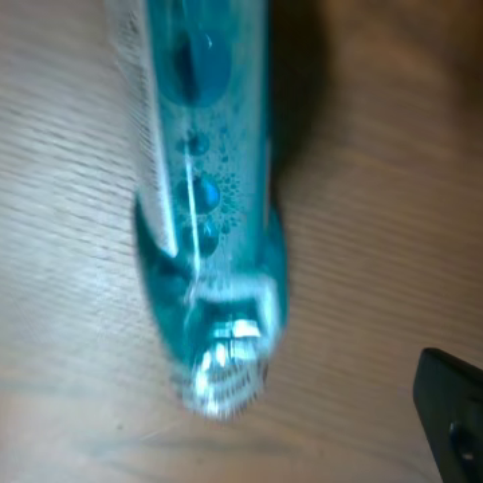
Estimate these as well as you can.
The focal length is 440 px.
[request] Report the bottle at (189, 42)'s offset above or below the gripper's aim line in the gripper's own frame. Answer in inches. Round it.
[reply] 3 up
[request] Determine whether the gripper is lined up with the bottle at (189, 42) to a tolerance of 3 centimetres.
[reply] no
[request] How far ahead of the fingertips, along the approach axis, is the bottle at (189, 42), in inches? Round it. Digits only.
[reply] 2
